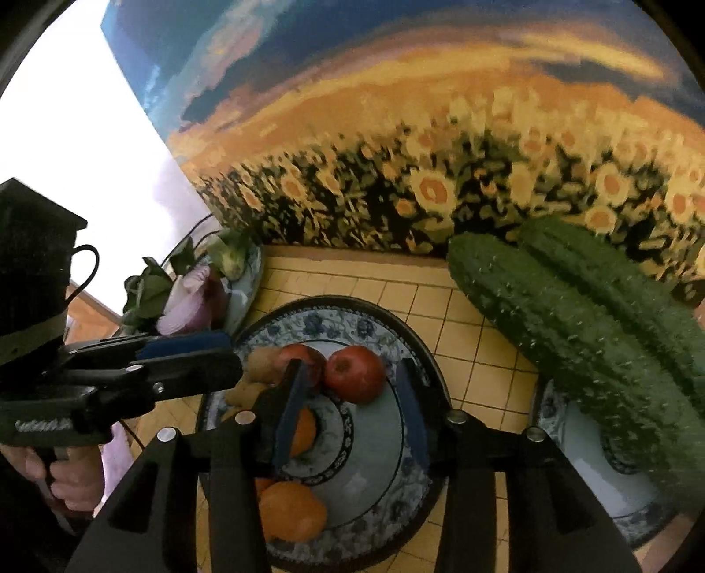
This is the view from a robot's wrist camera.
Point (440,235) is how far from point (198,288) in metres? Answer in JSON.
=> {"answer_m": 0.198}
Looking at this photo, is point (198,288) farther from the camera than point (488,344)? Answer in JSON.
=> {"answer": true}
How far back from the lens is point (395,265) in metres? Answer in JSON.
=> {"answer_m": 0.196}
